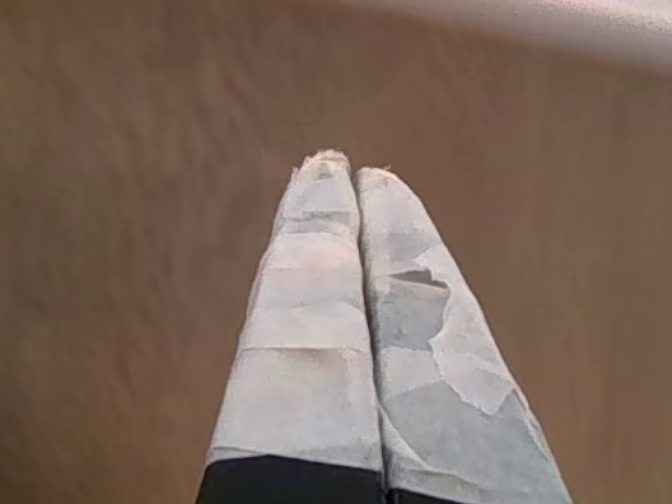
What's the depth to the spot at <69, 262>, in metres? Its depth is about 0.758 m.
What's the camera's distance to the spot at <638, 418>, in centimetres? Somewhere near 82.9 cm.
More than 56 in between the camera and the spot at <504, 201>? no
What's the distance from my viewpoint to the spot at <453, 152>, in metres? Estimated at 0.835 m.
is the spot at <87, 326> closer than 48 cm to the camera no
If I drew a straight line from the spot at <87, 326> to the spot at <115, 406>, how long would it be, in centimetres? 7.9 cm or so.
